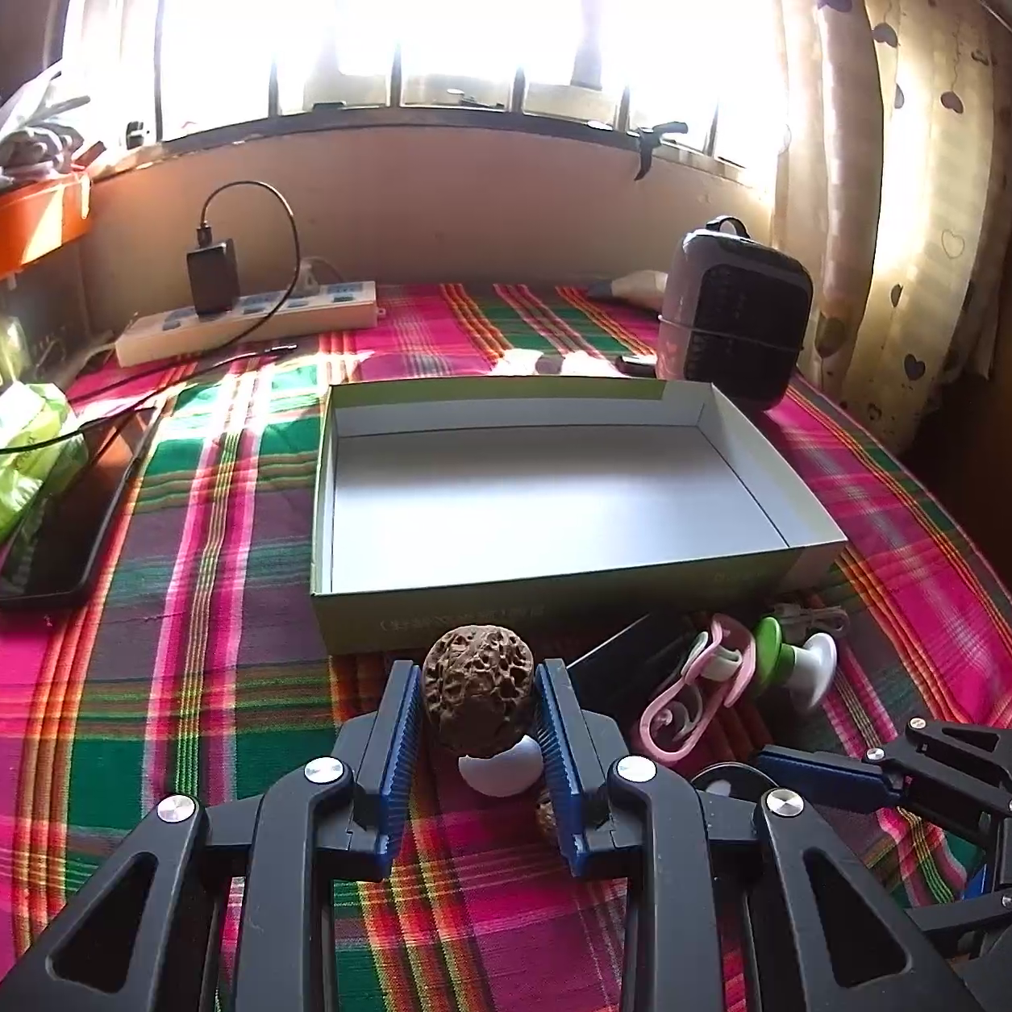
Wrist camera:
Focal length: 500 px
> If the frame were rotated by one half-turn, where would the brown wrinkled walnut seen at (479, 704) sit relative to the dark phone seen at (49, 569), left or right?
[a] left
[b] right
a
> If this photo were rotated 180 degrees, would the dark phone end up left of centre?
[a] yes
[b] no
b
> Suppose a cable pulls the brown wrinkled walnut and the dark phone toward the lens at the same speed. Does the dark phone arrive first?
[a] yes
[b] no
b
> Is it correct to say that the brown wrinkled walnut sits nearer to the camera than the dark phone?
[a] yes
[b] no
a
